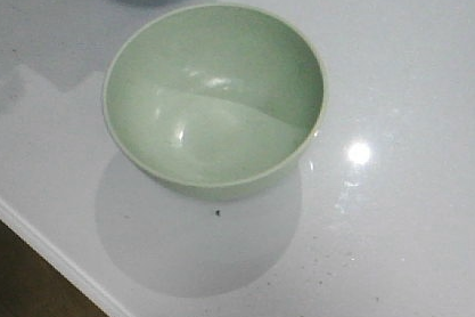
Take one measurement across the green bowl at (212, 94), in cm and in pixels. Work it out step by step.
Real size ≈ 12.7 cm
Edges: (125, 44), (301, 147)
Size in pixels = √((301 − 125)² + (147 − 44)²) = 204 px
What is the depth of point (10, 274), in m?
1.140
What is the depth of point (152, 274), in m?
0.350
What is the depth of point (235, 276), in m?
0.348
